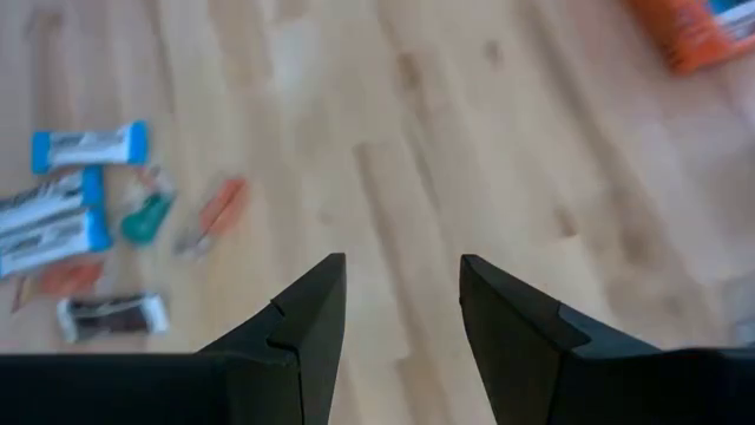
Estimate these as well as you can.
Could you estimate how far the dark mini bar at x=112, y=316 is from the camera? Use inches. Roughly 10.4 in from the viewpoint.
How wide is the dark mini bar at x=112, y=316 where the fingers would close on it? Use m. Roughly 0.026 m.
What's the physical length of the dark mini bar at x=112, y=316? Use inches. Best guess, 3.0 in.
